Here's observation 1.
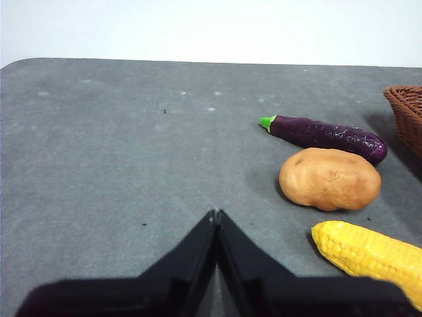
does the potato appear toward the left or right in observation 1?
right
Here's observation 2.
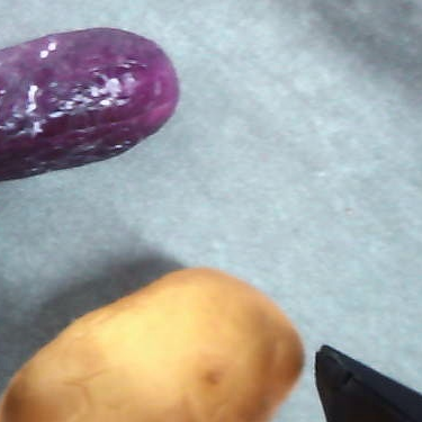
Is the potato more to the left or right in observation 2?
left
